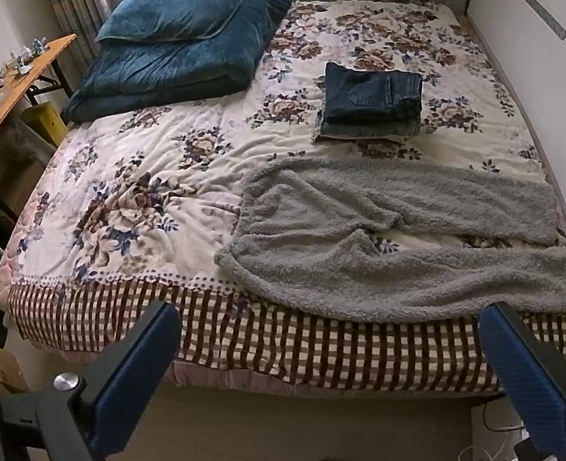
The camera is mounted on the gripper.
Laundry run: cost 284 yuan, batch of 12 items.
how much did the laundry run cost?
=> The laundry run cost 284 yuan.
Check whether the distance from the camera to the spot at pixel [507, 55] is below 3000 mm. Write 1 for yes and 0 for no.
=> 1
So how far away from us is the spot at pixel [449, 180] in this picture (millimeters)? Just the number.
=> 973
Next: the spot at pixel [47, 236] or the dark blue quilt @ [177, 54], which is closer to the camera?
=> spot at pixel [47, 236]
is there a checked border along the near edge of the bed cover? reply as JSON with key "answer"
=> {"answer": "yes"}
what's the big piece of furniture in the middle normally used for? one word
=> Sleeping
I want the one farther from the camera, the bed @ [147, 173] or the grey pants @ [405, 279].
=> bed
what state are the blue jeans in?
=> The blue jeans are folded.
